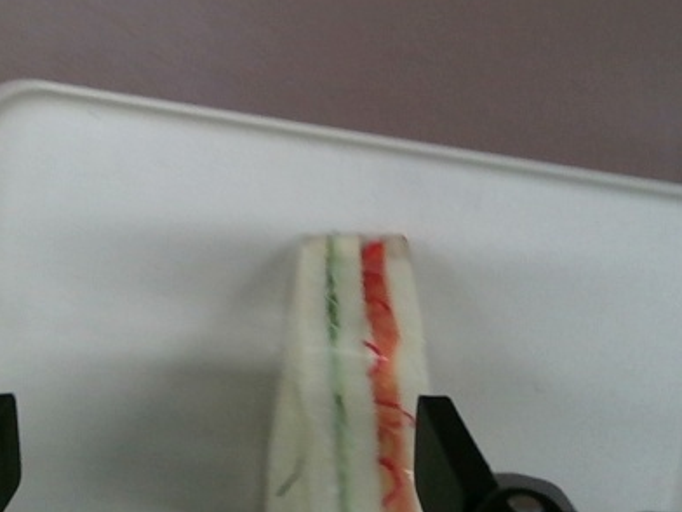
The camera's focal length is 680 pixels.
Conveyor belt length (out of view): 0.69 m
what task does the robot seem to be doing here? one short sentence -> It seems to be picking up or placing a sandwich.
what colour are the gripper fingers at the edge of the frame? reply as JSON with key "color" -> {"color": "black"}
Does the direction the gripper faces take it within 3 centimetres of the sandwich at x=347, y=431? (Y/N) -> N
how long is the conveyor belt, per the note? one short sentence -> The conveyor belt is 0.69 m long.
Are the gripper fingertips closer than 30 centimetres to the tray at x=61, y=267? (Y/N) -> Y
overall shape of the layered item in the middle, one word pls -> wedge
